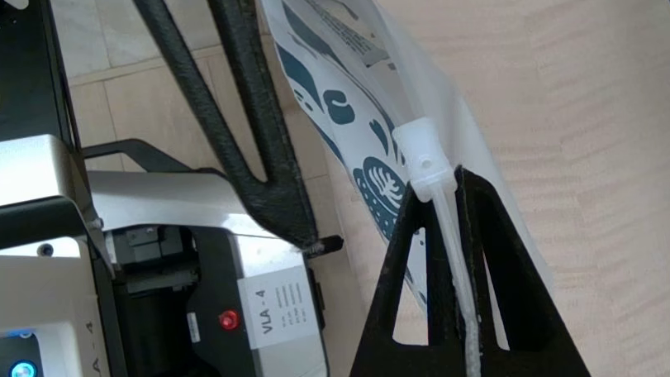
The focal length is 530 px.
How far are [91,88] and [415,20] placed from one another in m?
1.093

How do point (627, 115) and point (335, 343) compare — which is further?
point (335, 343)

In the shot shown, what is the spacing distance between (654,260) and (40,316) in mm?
384

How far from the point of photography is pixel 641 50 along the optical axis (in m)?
0.314

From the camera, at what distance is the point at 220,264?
0.838m

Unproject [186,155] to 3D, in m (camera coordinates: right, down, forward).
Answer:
(-0.313, -0.070, 1.189)

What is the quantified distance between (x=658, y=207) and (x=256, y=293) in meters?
0.628

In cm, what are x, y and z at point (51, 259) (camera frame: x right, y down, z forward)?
(-20.2, 5.1, 40.9)

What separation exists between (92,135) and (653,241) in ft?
3.836

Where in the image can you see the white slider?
(425,154)

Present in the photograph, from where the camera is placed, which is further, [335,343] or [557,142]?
[335,343]

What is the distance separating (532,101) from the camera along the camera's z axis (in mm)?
308

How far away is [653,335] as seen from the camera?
0.268 meters

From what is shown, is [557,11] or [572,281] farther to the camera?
[557,11]

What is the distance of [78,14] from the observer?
1292mm

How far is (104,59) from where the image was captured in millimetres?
1259

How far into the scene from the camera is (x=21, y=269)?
36.1cm

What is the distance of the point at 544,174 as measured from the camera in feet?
0.976
